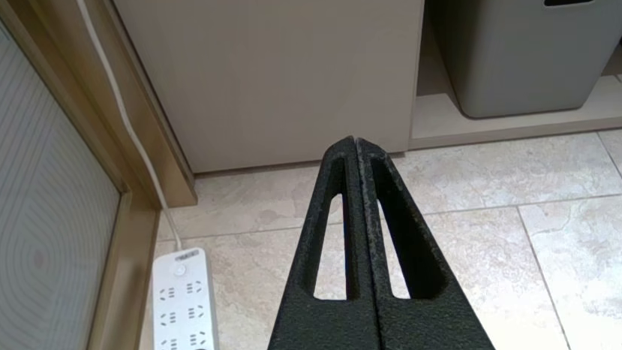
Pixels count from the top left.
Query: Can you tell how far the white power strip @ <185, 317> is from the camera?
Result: 753 millimeters
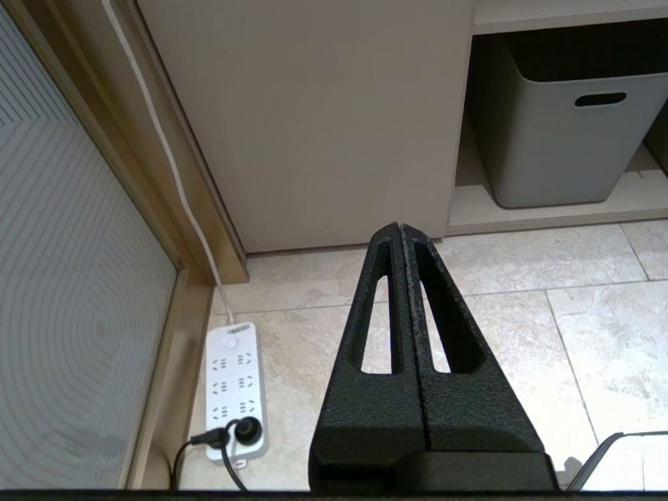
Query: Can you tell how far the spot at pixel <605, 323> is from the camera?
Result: 786 millimeters
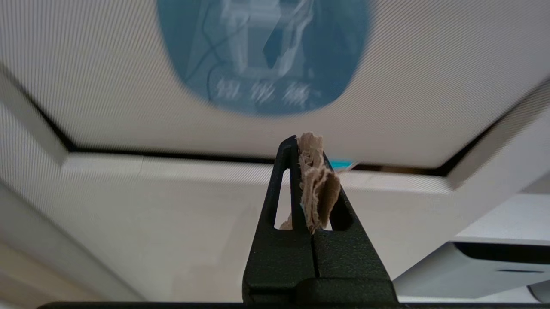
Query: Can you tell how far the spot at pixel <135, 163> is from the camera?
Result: 199 millimeters
